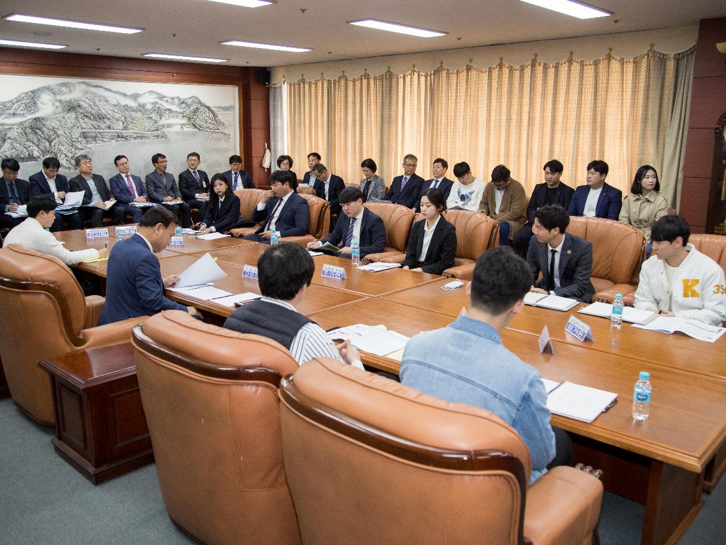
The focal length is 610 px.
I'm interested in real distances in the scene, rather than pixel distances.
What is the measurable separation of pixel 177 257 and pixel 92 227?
4.48 metres

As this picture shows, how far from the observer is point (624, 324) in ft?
9.84

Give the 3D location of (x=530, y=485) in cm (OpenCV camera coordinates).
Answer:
(47, 59, 171)

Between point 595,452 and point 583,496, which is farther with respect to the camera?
point 595,452

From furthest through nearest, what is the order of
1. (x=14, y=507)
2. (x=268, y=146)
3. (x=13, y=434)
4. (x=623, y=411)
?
1. (x=268, y=146)
2. (x=13, y=434)
3. (x=14, y=507)
4. (x=623, y=411)

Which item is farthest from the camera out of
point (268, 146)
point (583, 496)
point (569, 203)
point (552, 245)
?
point (268, 146)

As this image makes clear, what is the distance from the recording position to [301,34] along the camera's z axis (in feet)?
23.2

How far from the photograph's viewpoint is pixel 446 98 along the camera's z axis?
861cm

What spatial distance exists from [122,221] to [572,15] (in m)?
6.21

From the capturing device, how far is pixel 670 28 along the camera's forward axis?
6.55 meters

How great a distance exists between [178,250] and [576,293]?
3.11 meters

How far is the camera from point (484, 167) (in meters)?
8.36

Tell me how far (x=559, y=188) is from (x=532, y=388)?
5470 millimetres

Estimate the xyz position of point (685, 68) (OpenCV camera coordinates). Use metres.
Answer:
(3.43, -2.17, 6.59)

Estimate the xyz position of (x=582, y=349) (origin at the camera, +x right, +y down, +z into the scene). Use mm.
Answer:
(939, 328, 2637)

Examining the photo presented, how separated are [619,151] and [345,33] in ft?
11.4

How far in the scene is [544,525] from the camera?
1.53 m

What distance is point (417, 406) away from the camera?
4.37 feet

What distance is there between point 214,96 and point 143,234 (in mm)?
7759

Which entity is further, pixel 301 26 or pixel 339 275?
pixel 301 26

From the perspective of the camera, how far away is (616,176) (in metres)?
7.26

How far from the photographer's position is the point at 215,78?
10.4m

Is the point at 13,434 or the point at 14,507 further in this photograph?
the point at 13,434
